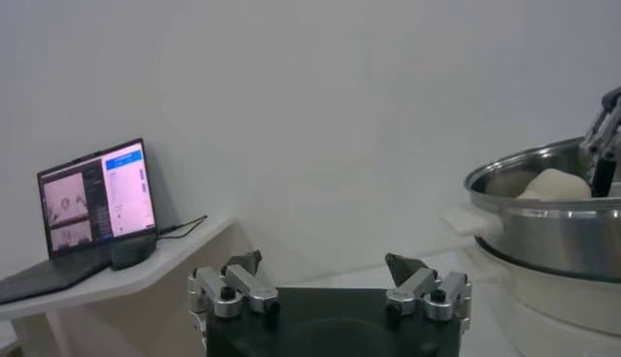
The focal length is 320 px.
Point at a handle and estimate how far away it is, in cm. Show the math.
Location: (471, 221)
Edges: (442, 220), (501, 220)
Size in pixels = 501 - 442 = 59 px
True size ≈ 6.4 cm
Distance from the camera = focal length * true size / size in pixels = 320 * 6.4 / 59 = 34.7 cm
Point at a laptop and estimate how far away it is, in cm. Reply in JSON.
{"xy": [95, 188], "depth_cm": 83.8}
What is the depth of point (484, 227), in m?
0.325
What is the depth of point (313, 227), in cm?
78.2
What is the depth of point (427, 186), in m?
0.711
